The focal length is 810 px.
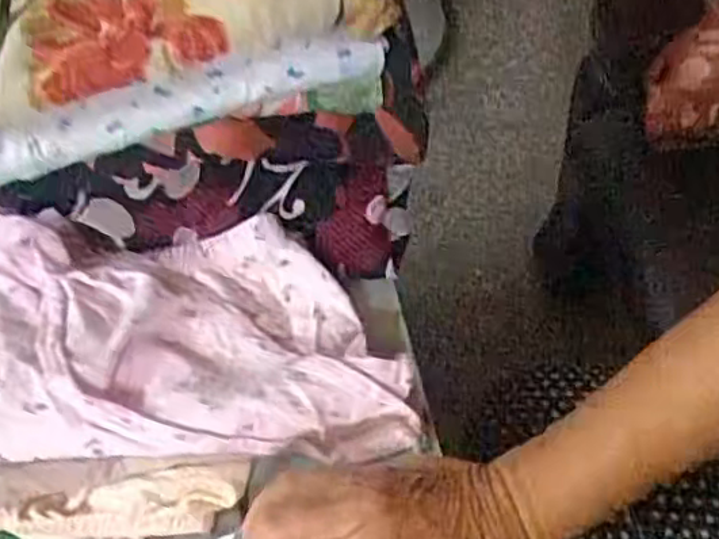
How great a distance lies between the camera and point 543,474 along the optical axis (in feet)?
1.182

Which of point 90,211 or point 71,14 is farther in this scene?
point 90,211

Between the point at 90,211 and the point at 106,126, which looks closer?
the point at 106,126

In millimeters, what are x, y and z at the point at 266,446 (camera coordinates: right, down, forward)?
(-45, 86, 399)

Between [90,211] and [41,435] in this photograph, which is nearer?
[41,435]

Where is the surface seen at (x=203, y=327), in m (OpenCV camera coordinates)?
(-0.082, 0.030, 0.432)

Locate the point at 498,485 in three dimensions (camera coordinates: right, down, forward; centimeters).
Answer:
(6.3, 9.8, 36.7)

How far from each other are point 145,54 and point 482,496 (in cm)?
26.4

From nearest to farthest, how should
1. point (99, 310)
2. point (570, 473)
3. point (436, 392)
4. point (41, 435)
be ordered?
point (570, 473) → point (41, 435) → point (99, 310) → point (436, 392)

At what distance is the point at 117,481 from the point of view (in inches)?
15.48

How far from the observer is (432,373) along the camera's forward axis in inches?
18.85

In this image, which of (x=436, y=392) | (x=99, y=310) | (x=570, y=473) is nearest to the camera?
(x=570, y=473)

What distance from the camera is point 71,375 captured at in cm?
39.3

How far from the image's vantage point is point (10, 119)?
16.07 inches

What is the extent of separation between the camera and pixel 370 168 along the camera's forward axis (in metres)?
0.473

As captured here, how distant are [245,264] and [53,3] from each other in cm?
16.4

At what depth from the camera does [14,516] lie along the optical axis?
39.5 cm

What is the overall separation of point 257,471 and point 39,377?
0.117 meters

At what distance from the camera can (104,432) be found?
1.281ft

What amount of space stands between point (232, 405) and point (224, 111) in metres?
0.150

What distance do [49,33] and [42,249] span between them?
0.369 ft

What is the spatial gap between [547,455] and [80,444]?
0.219 meters

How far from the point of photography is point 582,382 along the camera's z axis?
480 millimetres
